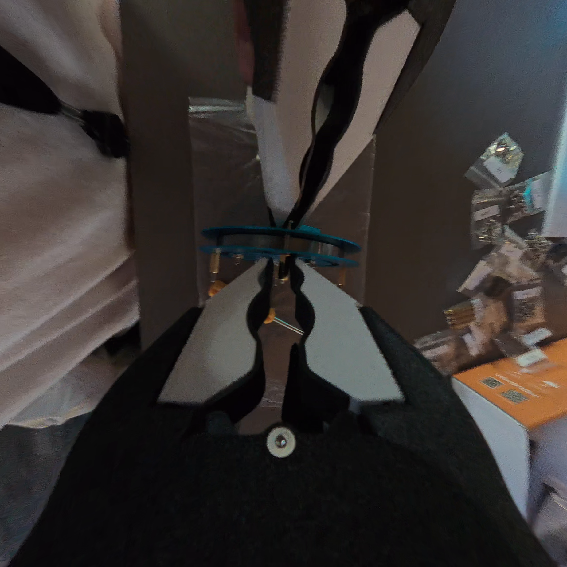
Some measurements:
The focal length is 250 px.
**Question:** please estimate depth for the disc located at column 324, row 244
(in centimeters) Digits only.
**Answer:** 14.4

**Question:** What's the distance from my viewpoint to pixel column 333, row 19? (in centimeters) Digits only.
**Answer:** 8.7

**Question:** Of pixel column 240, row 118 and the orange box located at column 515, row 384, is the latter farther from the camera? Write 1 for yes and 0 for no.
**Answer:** 1

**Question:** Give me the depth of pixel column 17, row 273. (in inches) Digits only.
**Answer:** 5.5

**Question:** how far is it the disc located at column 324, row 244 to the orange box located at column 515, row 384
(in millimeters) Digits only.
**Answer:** 291

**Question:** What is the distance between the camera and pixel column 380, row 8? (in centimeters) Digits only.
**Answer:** 10.1

